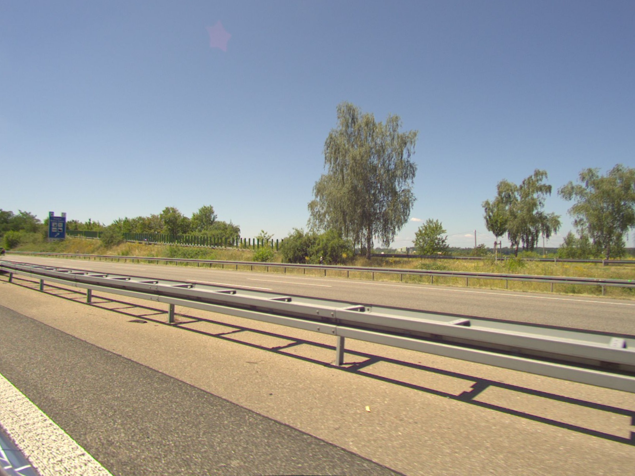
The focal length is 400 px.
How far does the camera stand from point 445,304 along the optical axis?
12.4 m

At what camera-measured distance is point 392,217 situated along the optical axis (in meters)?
33.1

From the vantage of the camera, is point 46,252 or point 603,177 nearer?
point 603,177

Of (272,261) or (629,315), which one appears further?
(272,261)

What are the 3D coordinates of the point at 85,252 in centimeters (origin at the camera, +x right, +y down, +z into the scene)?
(-3841, 235, 6447)

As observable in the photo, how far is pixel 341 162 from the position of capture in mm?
33499

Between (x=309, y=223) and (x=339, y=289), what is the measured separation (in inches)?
1178

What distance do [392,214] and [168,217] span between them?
45.7 m

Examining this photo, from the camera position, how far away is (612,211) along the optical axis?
39.6 meters

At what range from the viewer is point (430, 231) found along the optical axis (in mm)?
42480

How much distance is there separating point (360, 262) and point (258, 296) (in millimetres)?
22712

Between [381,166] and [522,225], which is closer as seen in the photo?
[381,166]

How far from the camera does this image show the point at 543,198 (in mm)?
39151

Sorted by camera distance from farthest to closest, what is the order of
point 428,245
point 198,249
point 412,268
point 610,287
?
1. point 198,249
2. point 428,245
3. point 412,268
4. point 610,287

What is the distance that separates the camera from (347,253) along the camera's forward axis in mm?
36478

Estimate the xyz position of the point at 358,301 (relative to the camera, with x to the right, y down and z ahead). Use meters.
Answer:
(1.29, 1.94, 12.51)

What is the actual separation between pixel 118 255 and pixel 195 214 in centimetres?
1321

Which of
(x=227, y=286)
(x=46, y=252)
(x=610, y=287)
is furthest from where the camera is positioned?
(x=46, y=252)

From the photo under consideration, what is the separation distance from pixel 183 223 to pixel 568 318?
63.1 meters

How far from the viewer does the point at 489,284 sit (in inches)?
927

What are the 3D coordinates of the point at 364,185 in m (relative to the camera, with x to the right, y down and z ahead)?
(3.92, -4.29, 33.03)

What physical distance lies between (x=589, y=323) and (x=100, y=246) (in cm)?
6916

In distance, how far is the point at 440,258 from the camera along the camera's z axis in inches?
1387
